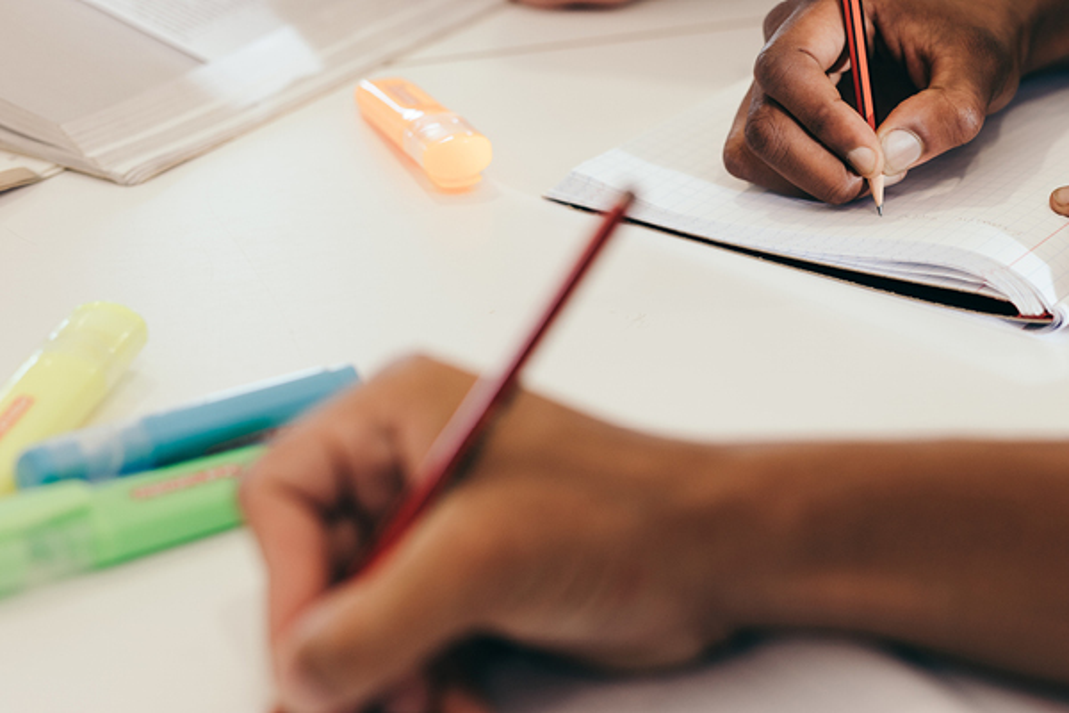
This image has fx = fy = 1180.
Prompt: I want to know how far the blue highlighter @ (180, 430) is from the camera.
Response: approximately 38.7 centimeters

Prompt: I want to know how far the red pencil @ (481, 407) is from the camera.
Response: approximately 29.3 centimeters

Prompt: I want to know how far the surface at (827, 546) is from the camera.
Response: approximately 32.5 centimeters

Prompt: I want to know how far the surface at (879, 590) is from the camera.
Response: approximately 32.7 centimeters

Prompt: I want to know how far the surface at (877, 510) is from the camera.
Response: approximately 32.7 centimeters

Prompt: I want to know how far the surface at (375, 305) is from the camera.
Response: approximately 50.0 centimeters

